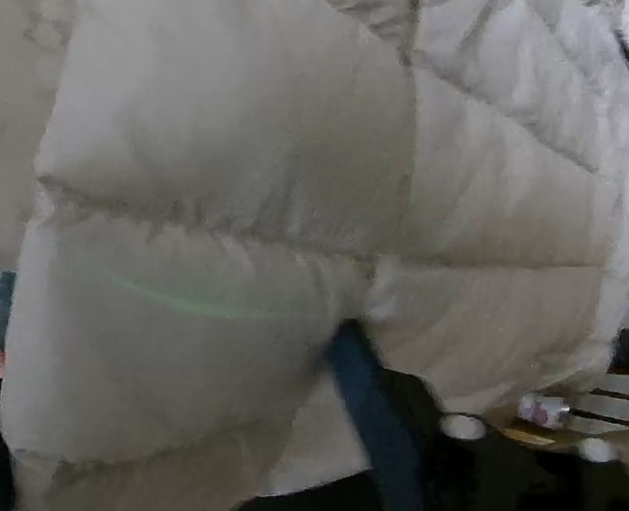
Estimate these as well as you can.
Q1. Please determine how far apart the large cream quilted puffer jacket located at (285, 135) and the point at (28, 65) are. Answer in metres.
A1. 0.046

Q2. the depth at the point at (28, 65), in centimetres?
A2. 6.8

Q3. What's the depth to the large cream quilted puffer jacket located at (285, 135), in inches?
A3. 3.2

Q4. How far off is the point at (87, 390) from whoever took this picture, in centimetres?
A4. 7.3

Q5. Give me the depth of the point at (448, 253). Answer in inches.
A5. 5.2

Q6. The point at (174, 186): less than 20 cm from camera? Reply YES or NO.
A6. YES.

